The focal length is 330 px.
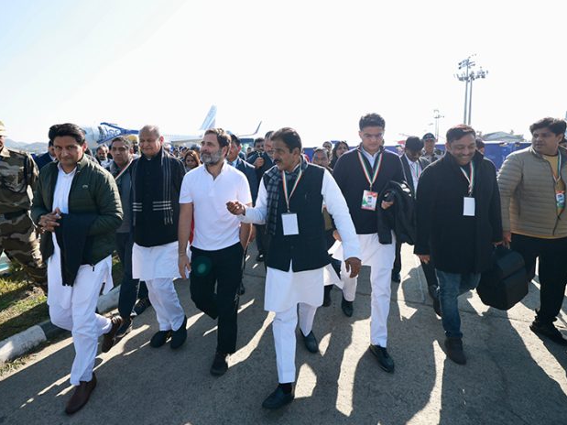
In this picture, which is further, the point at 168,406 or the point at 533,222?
the point at 533,222

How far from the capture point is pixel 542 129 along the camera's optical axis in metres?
3.39

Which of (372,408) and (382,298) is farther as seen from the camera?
(382,298)

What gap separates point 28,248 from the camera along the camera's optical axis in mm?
3687

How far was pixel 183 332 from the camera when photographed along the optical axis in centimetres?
338

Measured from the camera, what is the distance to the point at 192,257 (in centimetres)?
298

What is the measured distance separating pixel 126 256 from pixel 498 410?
3675 mm

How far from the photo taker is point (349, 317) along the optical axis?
3.92 m

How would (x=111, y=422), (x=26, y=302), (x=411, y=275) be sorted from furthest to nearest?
(x=411, y=275)
(x=26, y=302)
(x=111, y=422)

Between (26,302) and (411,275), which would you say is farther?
(411,275)

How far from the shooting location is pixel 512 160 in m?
3.57

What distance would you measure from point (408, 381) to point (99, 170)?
3.08 m

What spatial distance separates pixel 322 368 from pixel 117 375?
71.8 inches

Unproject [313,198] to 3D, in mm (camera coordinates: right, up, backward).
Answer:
(235, 112, -2592)

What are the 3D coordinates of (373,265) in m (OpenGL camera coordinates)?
(0.85, -0.50, -3.18)

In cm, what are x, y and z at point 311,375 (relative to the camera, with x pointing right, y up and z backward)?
(24, -140, -284)

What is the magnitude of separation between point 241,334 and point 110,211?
1890 millimetres

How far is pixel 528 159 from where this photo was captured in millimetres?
3489

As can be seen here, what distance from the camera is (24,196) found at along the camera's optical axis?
366cm

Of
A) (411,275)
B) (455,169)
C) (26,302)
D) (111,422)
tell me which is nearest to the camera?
(111,422)

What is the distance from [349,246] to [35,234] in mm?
3717

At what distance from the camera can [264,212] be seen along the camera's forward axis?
2781mm

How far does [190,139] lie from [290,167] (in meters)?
43.4
